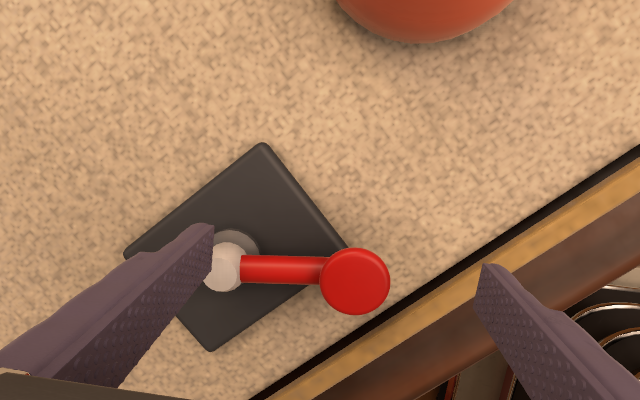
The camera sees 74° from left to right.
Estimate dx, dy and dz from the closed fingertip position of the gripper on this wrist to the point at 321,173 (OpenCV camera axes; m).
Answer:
(-0.011, -0.048, 0.051)

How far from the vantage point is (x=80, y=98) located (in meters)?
0.254

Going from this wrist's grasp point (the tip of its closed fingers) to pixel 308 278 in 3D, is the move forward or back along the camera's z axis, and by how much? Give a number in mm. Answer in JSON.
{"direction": "forward", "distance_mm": 29}

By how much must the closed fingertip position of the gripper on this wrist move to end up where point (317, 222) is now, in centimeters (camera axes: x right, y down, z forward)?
(-1.3, -1.9, 5.0)

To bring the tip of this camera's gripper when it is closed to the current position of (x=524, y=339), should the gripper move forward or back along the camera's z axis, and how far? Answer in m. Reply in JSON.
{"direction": "back", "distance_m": 0.054}

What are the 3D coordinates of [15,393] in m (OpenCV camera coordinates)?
(-0.050, 0.032, 0.069)

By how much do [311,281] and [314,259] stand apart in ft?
0.040

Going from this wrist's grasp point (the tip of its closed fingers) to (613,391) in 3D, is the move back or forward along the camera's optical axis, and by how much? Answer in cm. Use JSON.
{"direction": "back", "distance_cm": 9.5}

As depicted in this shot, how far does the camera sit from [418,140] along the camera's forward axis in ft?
0.815

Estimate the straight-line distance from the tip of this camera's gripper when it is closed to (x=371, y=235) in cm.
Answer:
6.2

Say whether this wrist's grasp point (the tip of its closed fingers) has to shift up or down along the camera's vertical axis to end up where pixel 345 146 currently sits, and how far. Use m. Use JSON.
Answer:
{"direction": "up", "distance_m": 0.064}

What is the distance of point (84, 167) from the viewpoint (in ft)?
0.866

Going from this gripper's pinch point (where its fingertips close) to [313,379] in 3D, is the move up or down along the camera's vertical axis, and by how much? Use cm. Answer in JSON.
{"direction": "down", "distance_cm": 8.4}

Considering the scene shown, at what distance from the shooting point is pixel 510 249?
0.247m

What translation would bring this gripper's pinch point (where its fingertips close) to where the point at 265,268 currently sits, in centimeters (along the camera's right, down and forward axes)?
(-4.2, 0.6, 3.0)

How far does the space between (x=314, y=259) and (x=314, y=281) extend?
0.040 feet

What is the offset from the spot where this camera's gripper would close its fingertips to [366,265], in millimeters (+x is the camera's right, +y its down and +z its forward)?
(12, 2, 14)

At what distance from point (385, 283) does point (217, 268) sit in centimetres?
9.2

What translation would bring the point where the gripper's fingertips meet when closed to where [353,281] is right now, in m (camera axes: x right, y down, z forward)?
(0.006, 0.011, 0.017)

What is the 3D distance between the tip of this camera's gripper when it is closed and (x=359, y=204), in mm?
62
